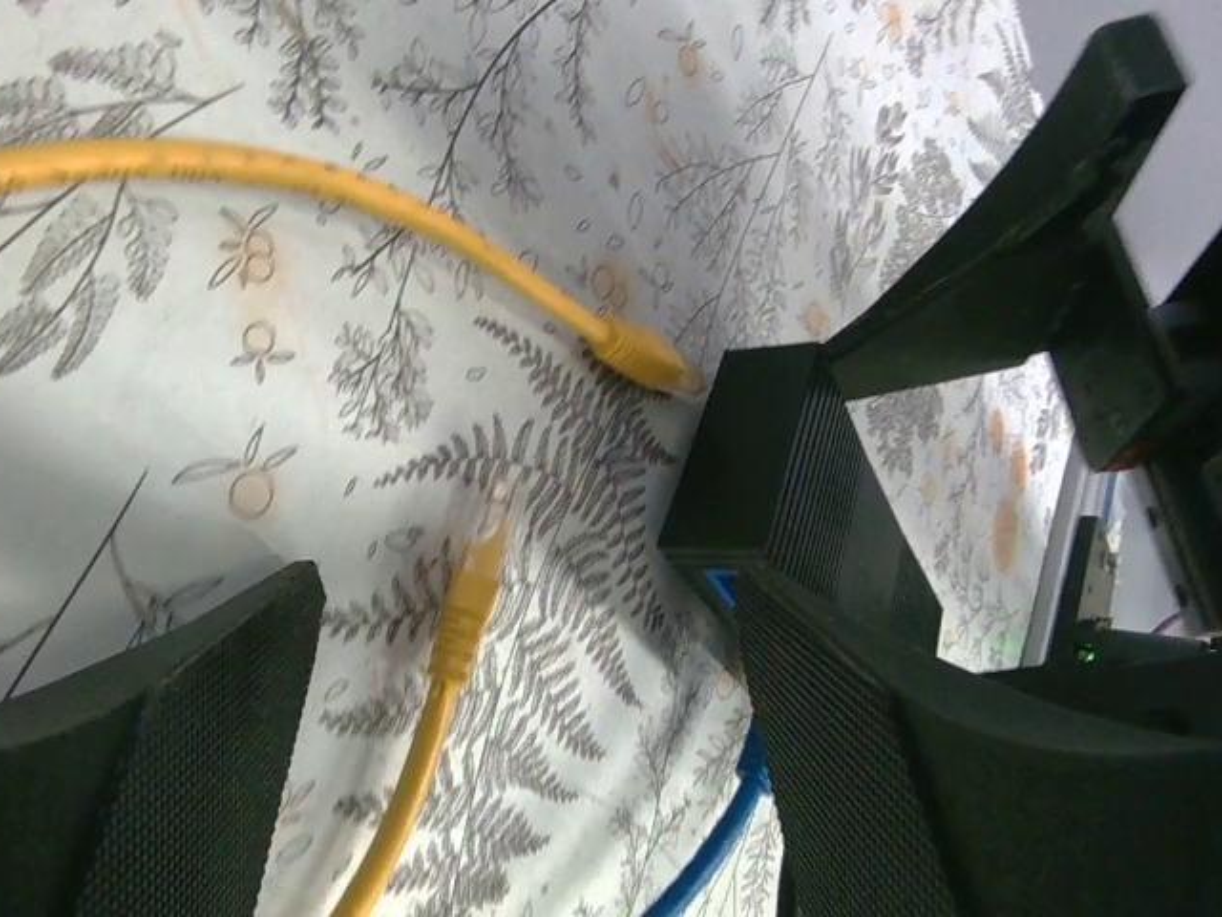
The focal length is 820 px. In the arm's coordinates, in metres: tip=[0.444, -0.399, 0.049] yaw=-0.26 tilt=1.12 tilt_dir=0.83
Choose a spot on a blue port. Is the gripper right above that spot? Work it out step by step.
Blue port: at (715, 574)
Where the gripper would land: (426, 562)
Offset right in the image ≈ 0.071 m
Offset up in the image ≈ -0.005 m
Image right, in the arm's axes = (cos(yaw), sin(yaw)) = (cos(-0.26), sin(-0.26)) = (0.966, -0.257)
Image up, in the arm's axes = (-sin(yaw), cos(yaw)) = (0.257, 0.966)
Move = offset right * image right + offset up * image up = 0.071 * (0.966, -0.257) + (-0.005) * (0.257, 0.966) = (0.067, -0.023) m
Goal = tip + move = (0.444, -0.399) + (0.067, -0.023) = (0.511, -0.422) m
Length of the move = sqrt(0.067^2 + (-0.023)^2) = 0.071 m
Lined up (within 0.02 m)? 0.071 >= 0.02, so no
